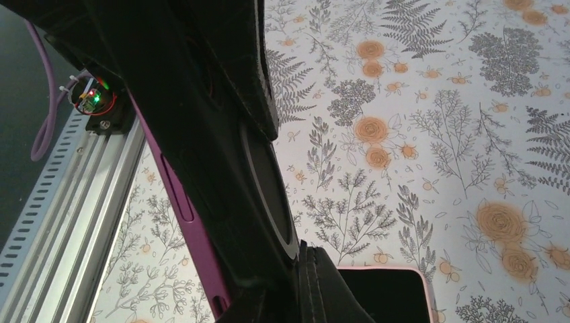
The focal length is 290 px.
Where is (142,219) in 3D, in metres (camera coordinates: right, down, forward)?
(-0.183, 0.070, 0.364)

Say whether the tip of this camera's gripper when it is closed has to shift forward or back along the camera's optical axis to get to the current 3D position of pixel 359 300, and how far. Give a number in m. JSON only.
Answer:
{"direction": "forward", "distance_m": 0.181}

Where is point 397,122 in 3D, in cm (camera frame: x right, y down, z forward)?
(14.4, -5.4, 37.3)

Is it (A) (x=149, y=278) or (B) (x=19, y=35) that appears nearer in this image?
(A) (x=149, y=278)

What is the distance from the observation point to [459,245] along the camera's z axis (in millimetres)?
296

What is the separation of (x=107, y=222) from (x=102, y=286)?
0.08 meters

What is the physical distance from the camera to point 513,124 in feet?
1.14

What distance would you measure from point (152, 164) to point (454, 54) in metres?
0.46

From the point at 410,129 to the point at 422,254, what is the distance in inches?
6.10

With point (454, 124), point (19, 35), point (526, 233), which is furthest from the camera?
point (19, 35)

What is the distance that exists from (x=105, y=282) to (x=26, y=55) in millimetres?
518

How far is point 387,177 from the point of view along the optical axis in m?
0.34

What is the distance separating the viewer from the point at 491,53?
0.40 m

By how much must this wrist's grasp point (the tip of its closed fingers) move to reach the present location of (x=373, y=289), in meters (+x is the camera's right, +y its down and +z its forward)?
(0.083, 0.088, 0.184)

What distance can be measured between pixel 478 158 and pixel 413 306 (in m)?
0.19

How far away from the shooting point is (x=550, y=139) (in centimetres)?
33.3

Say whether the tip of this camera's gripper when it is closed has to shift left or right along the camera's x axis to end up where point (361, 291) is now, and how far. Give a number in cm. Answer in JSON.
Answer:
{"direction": "right", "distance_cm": 7.1}

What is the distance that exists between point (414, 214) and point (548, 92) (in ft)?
0.80

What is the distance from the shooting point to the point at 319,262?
0.08m

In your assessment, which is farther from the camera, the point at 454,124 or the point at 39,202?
the point at 39,202

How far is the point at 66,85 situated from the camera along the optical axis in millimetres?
480

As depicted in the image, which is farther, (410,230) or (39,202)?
(39,202)

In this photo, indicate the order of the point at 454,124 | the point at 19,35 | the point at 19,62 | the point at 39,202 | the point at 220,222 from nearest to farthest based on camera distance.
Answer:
the point at 220,222 → the point at 454,124 → the point at 39,202 → the point at 19,62 → the point at 19,35

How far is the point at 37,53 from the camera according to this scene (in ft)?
1.85

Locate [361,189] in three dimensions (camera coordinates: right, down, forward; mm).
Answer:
(88, 30, 339)

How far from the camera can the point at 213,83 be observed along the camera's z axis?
72 mm

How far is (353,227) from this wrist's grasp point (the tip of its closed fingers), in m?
0.24
